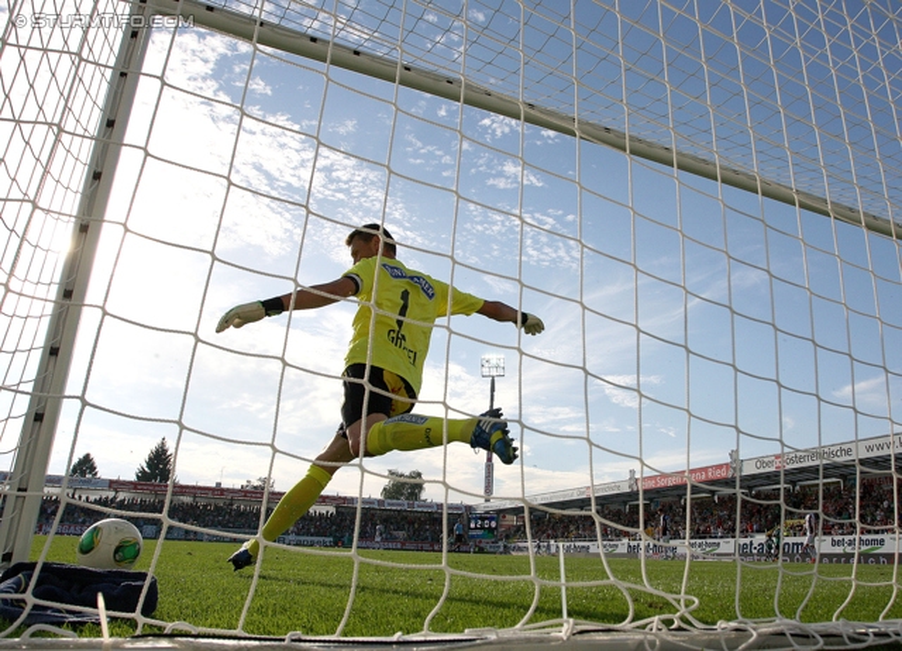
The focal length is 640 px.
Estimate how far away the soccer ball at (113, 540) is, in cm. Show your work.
Edges: (76, 546), (143, 546)
Physical size ~ 29.7 cm
Size in pixels = 143 - 76 = 67 px
Depth = focal length * physical size / size in pixels = 640 * 29.7 / 67 = 283.7 cm
